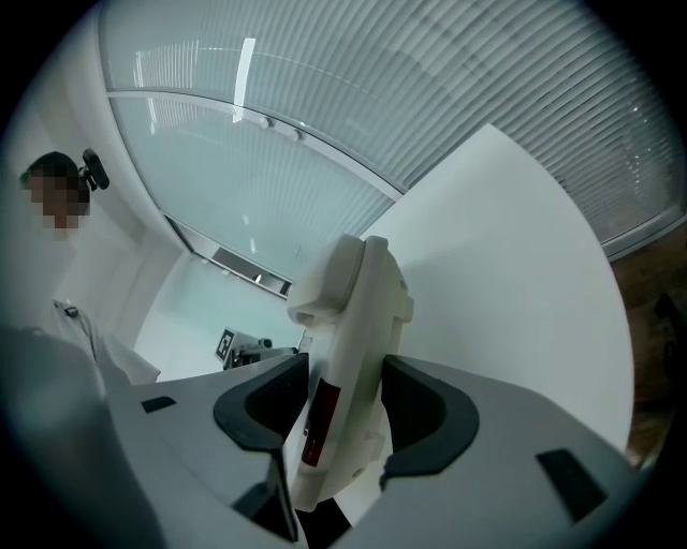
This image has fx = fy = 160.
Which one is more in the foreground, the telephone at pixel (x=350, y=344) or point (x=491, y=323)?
telephone at pixel (x=350, y=344)

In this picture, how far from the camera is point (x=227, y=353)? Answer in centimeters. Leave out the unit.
23

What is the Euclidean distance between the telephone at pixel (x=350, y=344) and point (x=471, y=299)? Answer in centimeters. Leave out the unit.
13

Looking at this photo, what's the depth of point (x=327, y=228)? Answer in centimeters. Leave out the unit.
64

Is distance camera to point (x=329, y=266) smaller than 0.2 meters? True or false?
true

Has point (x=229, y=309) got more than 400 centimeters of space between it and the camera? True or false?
false

